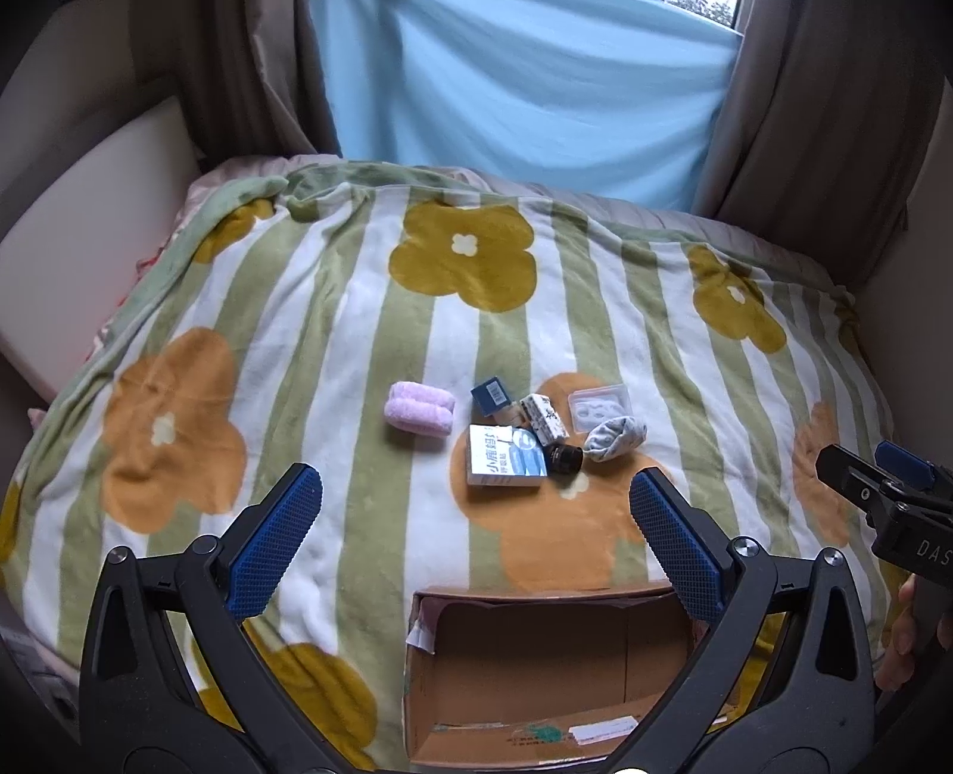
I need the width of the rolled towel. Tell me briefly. For the rolled towel, the width is 80 mm.
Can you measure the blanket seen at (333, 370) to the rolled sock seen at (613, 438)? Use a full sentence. distance from the blanket to the rolled sock is roughly 350 mm
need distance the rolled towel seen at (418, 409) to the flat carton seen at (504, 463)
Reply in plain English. Straight-line distance, the rolled towel to the flat carton: 113 mm.
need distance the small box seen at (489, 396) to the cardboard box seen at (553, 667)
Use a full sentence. The actual distance between the small box seen at (489, 396) and the cardboard box seen at (553, 667) is close to 325 mm.
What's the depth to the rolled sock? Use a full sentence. The camera is separated from the rolled sock by 396 mm.
